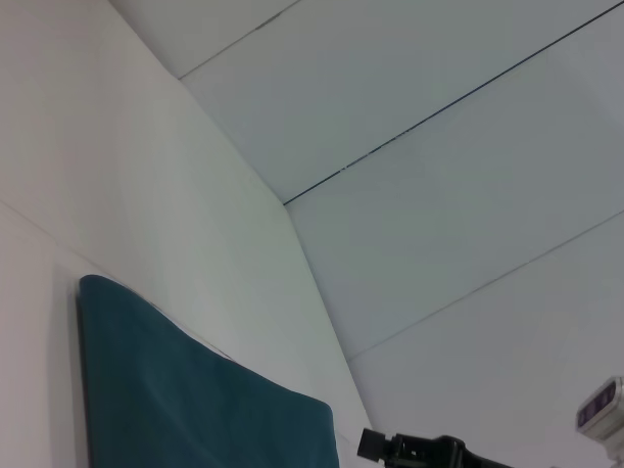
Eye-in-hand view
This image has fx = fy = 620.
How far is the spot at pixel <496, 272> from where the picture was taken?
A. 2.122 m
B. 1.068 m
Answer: B. 1.068 m
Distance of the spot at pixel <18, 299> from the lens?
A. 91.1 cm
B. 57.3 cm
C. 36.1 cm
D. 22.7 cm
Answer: C. 36.1 cm
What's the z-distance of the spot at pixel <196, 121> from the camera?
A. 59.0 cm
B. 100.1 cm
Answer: B. 100.1 cm
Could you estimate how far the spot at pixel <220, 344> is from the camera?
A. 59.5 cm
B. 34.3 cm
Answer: A. 59.5 cm
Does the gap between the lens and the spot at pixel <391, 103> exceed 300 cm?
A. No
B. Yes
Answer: A. No
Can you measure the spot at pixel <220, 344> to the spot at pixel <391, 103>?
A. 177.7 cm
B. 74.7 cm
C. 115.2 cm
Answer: B. 74.7 cm
